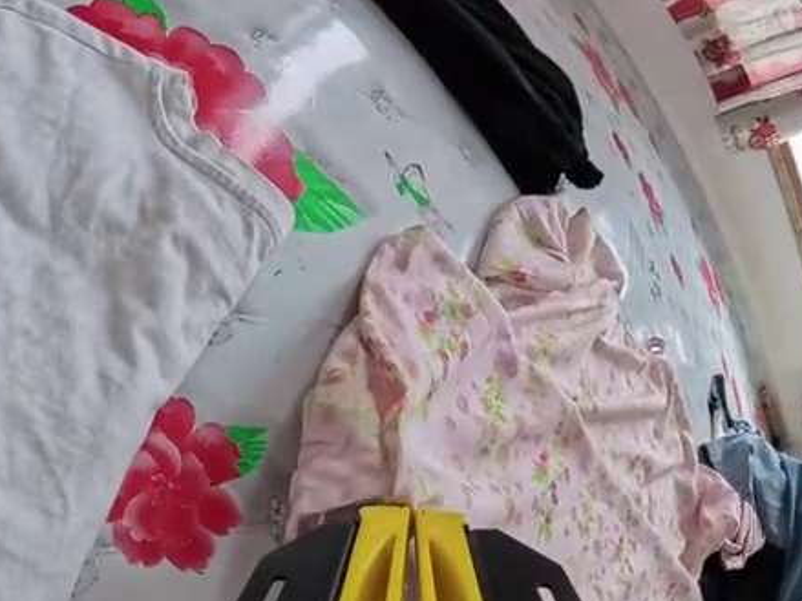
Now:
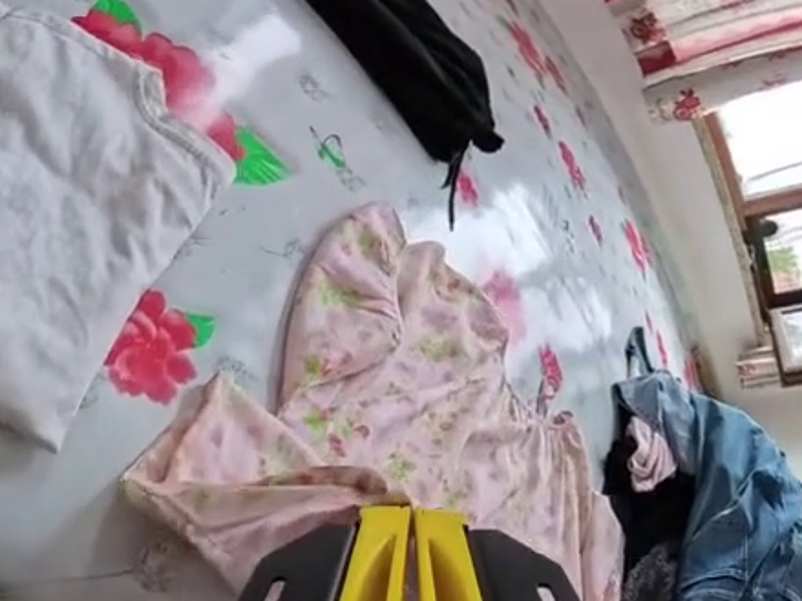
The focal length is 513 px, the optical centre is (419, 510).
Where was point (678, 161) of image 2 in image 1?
[752, 192]
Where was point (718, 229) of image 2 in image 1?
[791, 264]
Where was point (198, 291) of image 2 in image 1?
[242, 392]
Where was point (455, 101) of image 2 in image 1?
[550, 125]
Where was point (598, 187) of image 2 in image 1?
[675, 221]
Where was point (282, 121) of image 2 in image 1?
[350, 146]
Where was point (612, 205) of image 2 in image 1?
[688, 240]
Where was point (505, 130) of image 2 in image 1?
[597, 162]
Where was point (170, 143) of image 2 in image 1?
[200, 177]
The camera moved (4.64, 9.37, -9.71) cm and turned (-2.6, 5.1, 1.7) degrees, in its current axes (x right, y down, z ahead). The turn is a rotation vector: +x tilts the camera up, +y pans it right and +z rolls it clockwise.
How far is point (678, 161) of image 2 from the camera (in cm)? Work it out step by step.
Match in image 1: (752, 192)
Lens distortion: too large to triangulate
Depth by eye ≈ 163.1 cm
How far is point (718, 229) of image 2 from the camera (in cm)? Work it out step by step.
Match in image 1: (791, 264)
Lens distortion: too large to triangulate
Depth by eye ≈ 182.2 cm
